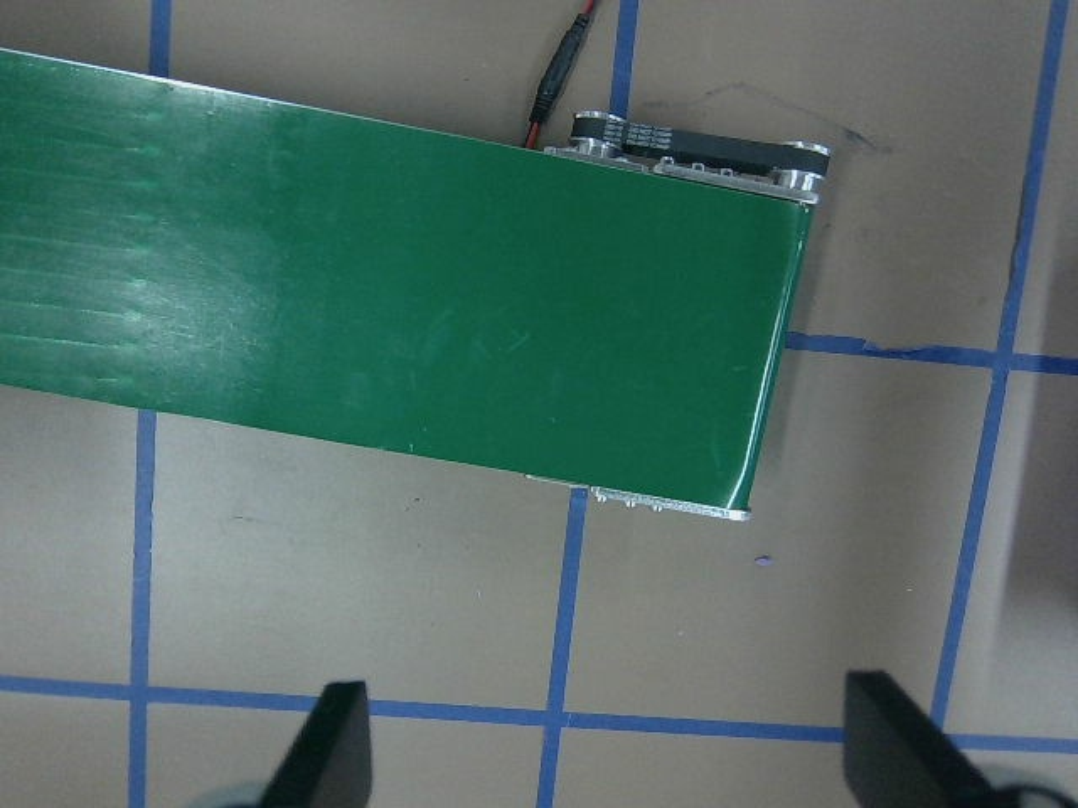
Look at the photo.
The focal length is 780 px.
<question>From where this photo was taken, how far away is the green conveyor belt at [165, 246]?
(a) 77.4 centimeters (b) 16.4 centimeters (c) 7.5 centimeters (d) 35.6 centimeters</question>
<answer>(d) 35.6 centimeters</answer>
